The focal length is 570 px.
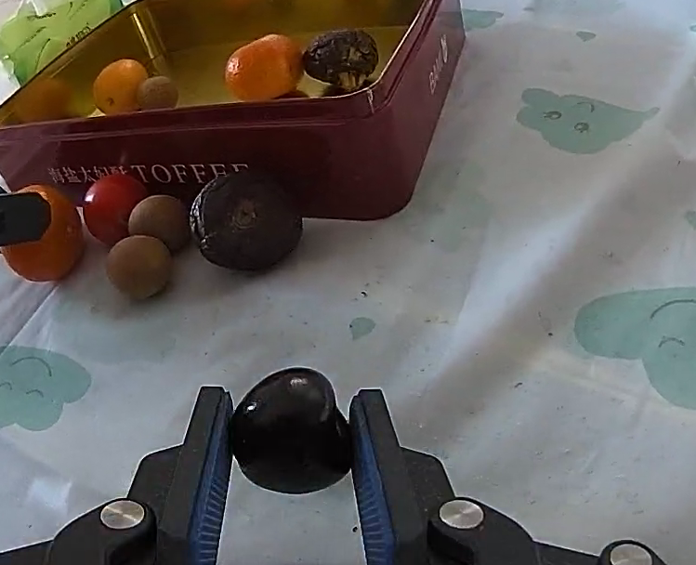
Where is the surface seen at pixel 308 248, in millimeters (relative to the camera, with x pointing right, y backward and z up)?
(-14, -206, 12)

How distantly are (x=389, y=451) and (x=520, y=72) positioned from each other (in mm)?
227

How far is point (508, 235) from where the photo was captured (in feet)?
0.619

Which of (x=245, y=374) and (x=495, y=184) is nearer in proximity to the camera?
(x=245, y=374)

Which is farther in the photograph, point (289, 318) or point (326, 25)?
point (326, 25)

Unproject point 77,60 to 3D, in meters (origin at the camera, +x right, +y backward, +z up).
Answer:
(-0.175, -0.324, 0.146)

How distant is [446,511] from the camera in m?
0.080

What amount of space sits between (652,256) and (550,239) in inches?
1.42

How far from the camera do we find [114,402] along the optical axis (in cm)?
17.5

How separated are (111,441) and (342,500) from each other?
0.077 meters

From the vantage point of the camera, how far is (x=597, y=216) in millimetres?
181

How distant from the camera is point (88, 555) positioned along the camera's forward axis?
2.60 inches

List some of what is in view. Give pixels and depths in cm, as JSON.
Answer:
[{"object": "red tin", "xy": [295, 168], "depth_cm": 20.3}, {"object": "dark round fruit", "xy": [292, 428], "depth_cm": 10.8}]

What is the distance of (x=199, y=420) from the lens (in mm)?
105

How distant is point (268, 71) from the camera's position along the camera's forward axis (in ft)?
0.886

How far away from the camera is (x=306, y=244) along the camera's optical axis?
8.18 inches

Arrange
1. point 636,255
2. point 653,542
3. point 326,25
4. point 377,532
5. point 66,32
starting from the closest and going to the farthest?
1. point 377,532
2. point 653,542
3. point 636,255
4. point 326,25
5. point 66,32

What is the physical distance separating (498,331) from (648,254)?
6.1cm
